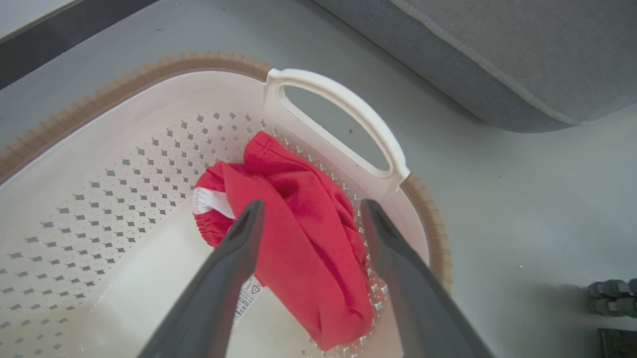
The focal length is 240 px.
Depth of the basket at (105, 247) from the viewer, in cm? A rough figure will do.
20

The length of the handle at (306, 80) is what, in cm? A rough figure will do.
11

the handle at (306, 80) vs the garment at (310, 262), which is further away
handle

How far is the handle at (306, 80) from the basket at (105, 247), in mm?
218

